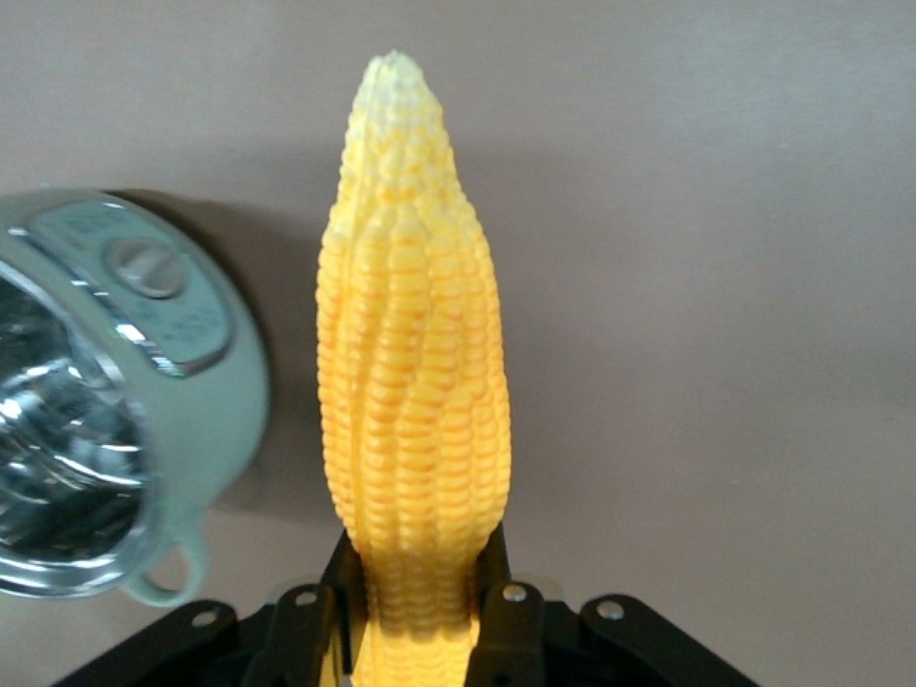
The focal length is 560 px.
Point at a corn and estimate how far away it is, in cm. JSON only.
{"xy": [411, 378], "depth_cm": 11.5}
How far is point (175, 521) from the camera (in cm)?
31.8
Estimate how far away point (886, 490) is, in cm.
35.8
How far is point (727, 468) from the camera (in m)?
0.374
